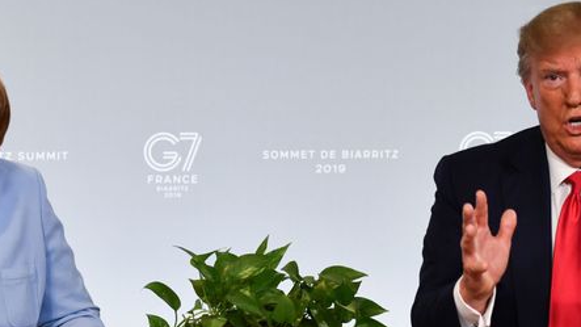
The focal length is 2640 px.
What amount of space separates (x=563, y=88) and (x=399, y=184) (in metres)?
3.63

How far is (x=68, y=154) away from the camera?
873cm

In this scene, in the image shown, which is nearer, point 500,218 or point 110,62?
point 500,218

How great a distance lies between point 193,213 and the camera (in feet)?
29.0

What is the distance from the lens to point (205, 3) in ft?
28.5

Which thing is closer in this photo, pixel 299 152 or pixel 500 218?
pixel 500 218

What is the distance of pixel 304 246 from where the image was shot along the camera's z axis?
8.89 metres

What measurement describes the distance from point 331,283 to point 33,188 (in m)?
0.72

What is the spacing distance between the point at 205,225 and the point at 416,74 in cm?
87

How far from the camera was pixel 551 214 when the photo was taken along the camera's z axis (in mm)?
5411

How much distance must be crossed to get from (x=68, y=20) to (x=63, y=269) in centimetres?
284

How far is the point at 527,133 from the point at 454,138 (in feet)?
10.7

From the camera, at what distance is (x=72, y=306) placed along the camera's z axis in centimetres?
587

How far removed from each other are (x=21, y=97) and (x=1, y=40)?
7.9 inches

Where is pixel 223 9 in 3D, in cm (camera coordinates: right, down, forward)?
(-22, -51, 871)

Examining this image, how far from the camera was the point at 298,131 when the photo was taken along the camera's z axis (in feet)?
28.9

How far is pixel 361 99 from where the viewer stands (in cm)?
877

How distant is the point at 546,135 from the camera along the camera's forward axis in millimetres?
5466

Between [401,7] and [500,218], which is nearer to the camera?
[500,218]

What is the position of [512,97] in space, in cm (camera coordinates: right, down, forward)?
(75, -22, 888)

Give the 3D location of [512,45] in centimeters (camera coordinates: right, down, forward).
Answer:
(74, -40, 885)
